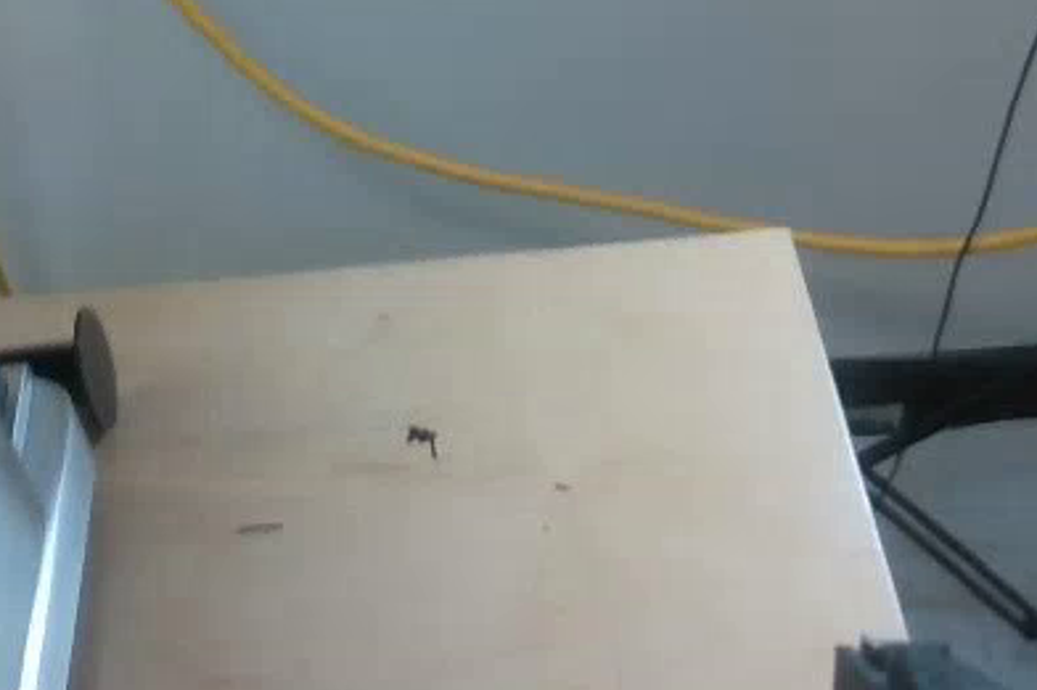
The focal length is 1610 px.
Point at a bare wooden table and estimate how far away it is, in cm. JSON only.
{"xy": [493, 635], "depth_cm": 56.7}
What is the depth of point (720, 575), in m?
0.574
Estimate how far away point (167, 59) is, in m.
1.073
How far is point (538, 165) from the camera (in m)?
1.128
